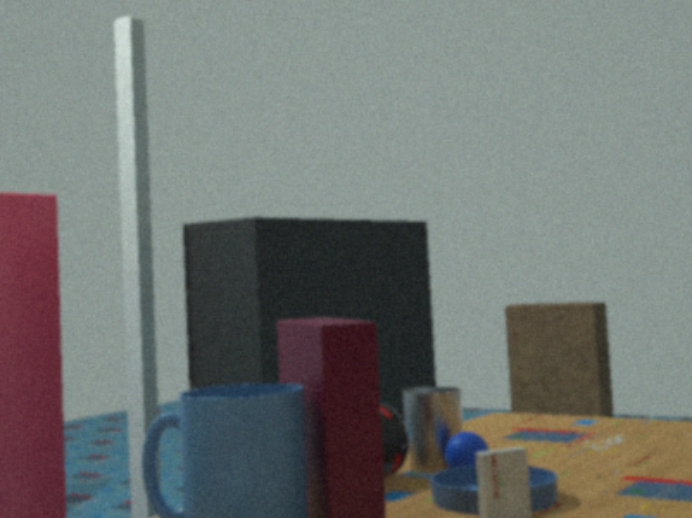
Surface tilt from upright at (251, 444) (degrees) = 0
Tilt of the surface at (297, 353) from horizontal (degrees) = 90
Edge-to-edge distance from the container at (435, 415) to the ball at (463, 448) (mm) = 6
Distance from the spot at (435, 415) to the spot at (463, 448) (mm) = 47
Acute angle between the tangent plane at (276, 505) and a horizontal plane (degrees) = 89
